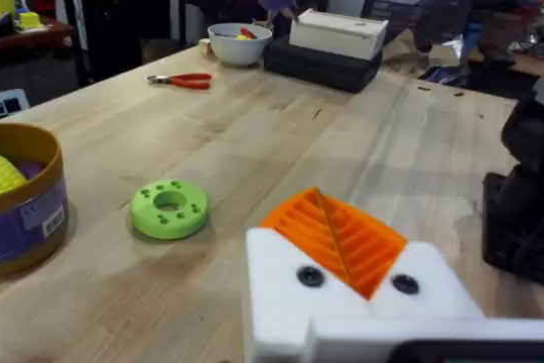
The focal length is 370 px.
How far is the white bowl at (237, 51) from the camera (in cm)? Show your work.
Actual span ~ 12.8 cm
Opposite edges: (211, 44), (267, 44)
Span in the image = 267 - 211 = 56 px
Depth = focal length * actual span / span in the image = 370 * 12.8 / 56 = 84.6 cm
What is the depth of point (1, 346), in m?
0.292
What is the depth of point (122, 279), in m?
0.351
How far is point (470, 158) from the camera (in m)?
0.577
